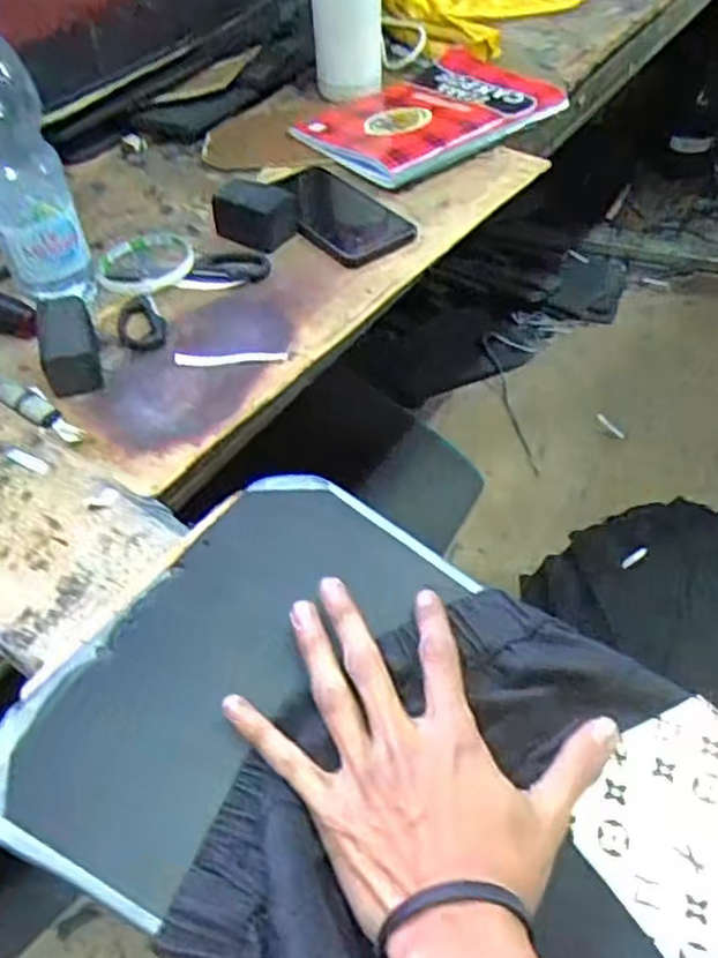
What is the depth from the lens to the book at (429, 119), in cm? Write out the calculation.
Edge pixels: (291, 134), (568, 98)
Actual size across the view ≈ 29.8 cm
Size in the image = √((568 − 291)² + (134 − 98)²) = 279 px
Focal length ≈ 760 px
Depth = focal length × actual size ÷ size in the image = 760 × 29.8 ÷ 279 = 81.2 cm
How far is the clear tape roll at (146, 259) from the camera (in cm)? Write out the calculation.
Edge pixels: (99, 283), (192, 246)
Actual size across the view ≈ 8.9 cm
Size in the image = √((192 − 99)² + (283 − 246)²) = 100 px
Depth = focal length × actual size ÷ size in the image = 760 × 8.9 ÷ 100 = 67.6 cm
